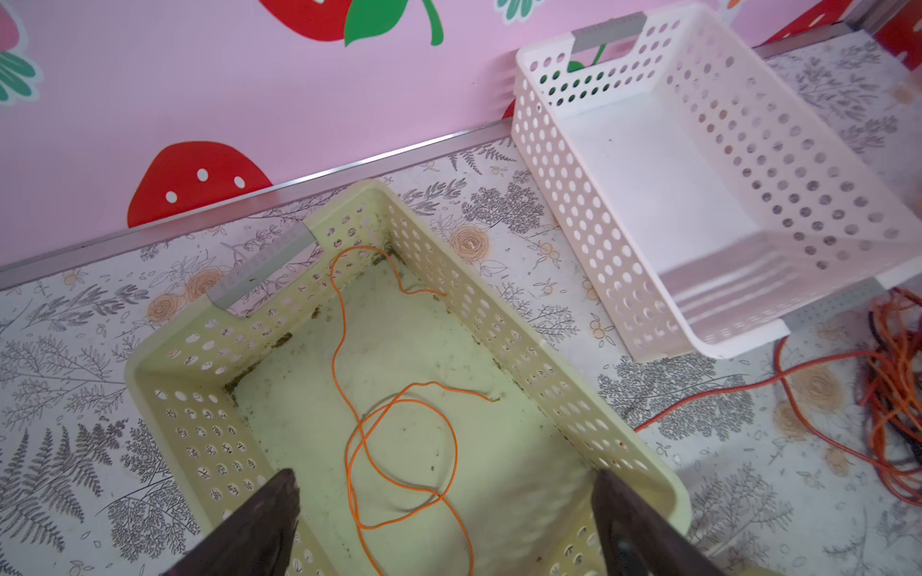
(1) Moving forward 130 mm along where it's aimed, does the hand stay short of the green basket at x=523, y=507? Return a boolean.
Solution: false
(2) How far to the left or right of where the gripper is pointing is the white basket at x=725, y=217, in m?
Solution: right by 0.292 m
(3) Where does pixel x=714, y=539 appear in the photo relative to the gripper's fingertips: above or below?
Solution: below
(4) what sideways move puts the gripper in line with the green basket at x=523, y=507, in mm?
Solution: right by 60 mm
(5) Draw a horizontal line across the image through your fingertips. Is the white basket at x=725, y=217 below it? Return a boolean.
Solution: false
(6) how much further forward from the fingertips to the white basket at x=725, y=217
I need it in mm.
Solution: 270 mm
